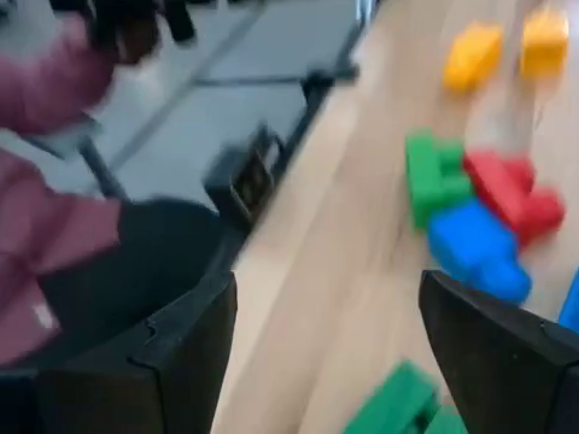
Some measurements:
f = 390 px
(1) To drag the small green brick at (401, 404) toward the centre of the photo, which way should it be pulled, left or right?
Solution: left
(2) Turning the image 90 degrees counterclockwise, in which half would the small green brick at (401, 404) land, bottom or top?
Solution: top
